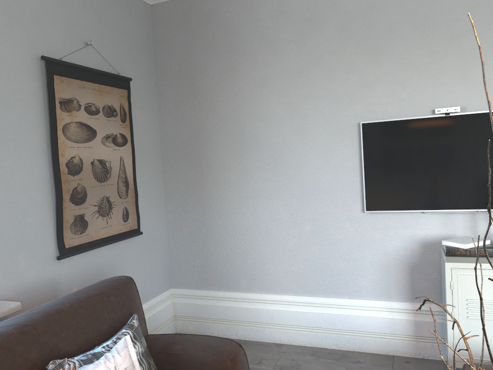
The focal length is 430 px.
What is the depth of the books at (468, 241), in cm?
245.5
